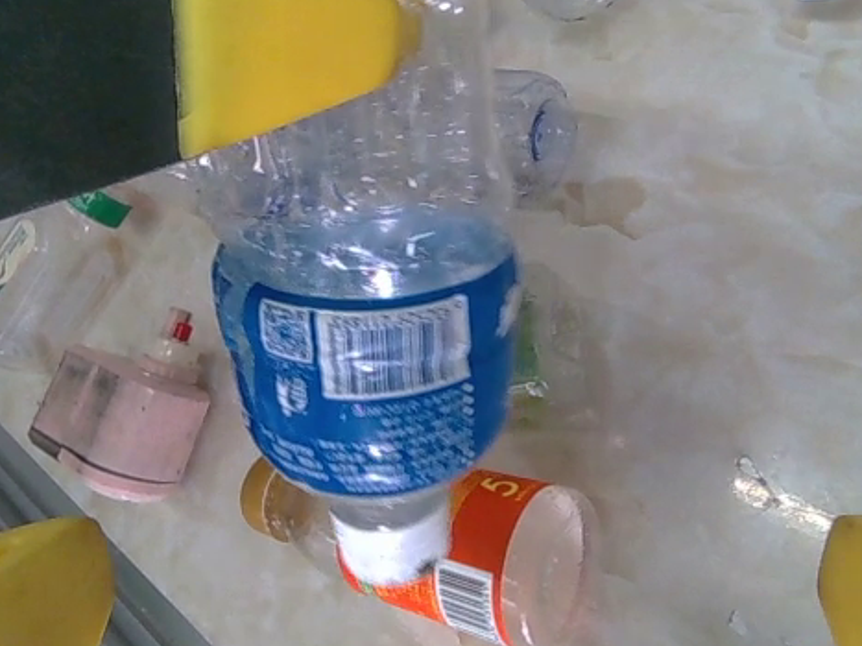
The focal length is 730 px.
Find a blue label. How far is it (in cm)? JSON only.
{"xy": [377, 399], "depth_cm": 14.4}
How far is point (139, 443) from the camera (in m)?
0.368
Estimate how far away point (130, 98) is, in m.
0.098
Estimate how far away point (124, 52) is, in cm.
9.5
